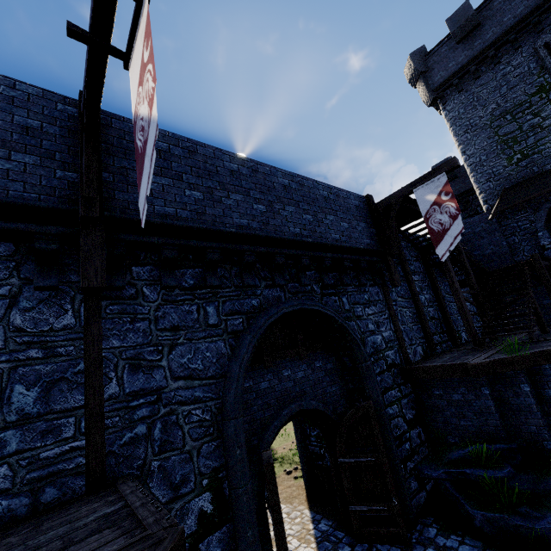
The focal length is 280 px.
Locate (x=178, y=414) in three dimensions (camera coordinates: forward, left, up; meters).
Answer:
(5.22, 1.83, -2.63)

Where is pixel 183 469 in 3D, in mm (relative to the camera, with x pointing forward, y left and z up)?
(4977, 1656, -3507)

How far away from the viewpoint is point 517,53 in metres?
15.8

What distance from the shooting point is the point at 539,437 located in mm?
7688

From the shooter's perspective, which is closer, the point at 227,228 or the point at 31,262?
the point at 31,262

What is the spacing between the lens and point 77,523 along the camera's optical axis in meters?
3.22

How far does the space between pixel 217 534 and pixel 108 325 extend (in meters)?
4.26

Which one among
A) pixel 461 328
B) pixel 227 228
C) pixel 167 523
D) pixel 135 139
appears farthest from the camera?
pixel 461 328

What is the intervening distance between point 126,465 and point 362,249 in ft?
29.4

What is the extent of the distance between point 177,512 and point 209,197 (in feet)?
20.6

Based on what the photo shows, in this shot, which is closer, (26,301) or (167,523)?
(167,523)

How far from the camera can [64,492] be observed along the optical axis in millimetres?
3975

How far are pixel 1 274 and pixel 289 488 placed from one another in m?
12.3

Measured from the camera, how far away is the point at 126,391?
15.9ft

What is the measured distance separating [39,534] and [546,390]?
1148 cm

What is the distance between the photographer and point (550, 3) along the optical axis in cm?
1451

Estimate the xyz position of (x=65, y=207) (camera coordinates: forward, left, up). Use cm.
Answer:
(468, 356, 115)

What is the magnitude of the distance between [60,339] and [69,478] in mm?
2045

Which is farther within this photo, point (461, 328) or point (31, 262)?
point (461, 328)

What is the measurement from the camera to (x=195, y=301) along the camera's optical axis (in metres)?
6.14

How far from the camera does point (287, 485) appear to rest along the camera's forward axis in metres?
11.6

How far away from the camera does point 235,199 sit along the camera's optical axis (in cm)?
721

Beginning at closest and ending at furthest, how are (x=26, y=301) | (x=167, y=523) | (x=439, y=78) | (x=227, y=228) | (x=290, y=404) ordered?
(x=167, y=523) → (x=26, y=301) → (x=227, y=228) → (x=290, y=404) → (x=439, y=78)
